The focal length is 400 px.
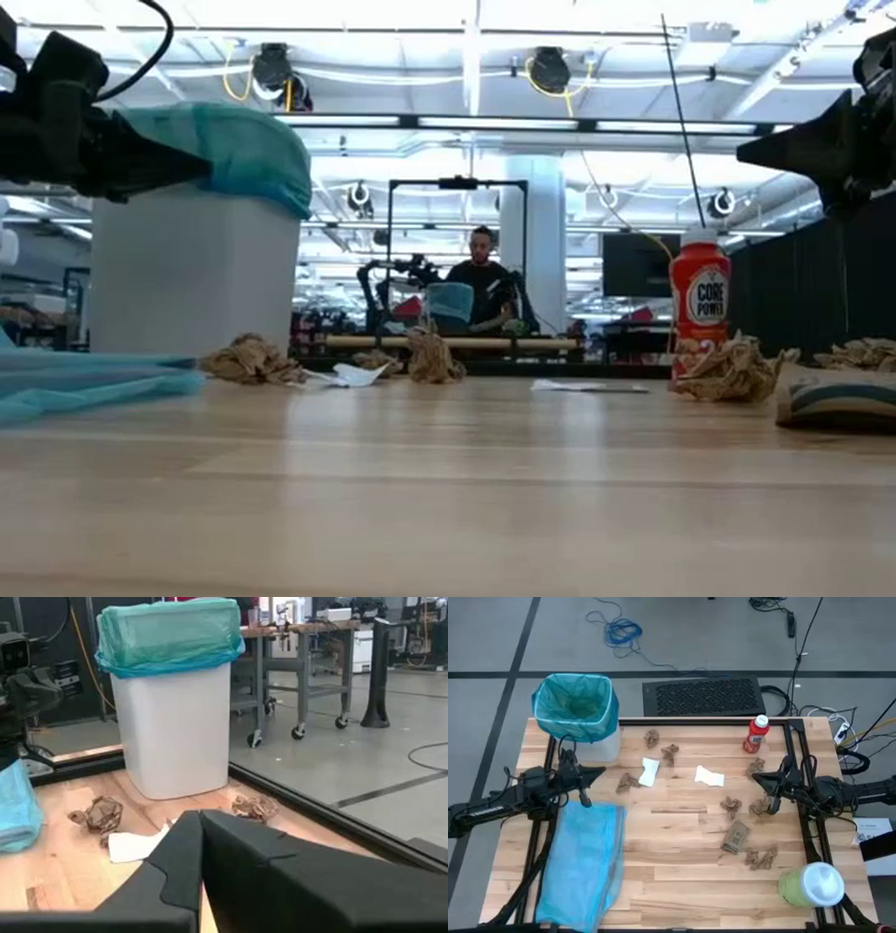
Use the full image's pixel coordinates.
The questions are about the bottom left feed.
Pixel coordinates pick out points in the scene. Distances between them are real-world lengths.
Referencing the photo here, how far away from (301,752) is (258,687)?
2.338 feet

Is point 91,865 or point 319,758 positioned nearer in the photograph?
point 91,865

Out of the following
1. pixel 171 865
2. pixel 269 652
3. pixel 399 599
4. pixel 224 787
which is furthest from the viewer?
pixel 399 599

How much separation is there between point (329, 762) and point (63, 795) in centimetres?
270.5

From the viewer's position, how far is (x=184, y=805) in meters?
0.593

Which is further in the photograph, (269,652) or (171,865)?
(269,652)

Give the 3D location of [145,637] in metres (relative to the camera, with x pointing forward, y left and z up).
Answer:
(0.513, 0.104, 0.168)

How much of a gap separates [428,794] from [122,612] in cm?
244.0

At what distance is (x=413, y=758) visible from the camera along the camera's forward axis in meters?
3.111

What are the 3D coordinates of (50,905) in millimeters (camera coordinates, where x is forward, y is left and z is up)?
(380, 174, -142)

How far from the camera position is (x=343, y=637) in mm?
3839

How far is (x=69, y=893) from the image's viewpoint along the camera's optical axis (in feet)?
1.302

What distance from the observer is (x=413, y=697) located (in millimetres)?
4851

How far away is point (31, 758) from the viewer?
2.368 ft

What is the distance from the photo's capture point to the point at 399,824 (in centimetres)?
218.3

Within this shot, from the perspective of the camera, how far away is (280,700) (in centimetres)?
486.2

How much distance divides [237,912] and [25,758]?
2.482ft
